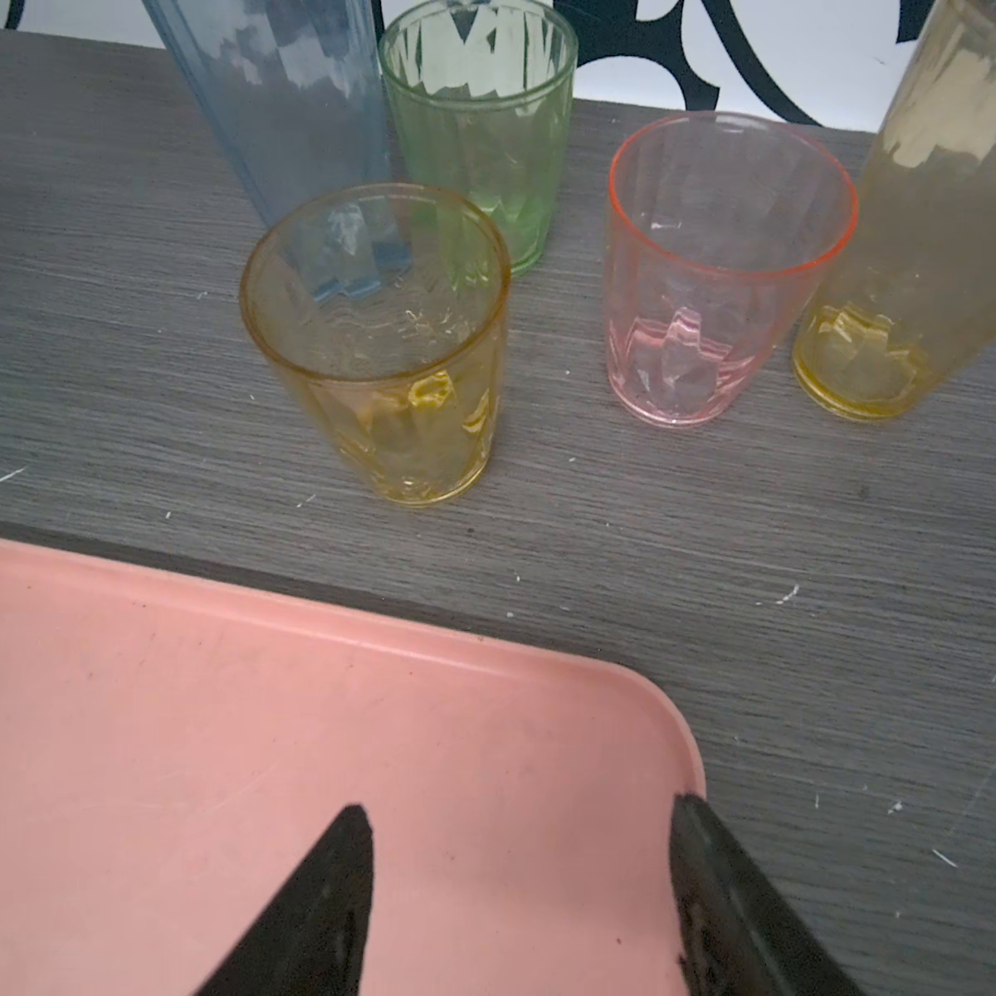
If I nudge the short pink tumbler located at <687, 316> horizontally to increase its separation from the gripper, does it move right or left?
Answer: right
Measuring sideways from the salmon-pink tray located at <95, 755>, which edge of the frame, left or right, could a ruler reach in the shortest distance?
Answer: left
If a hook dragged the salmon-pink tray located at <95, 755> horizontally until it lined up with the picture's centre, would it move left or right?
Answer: right
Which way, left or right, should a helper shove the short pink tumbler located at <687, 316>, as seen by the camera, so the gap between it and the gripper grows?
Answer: right
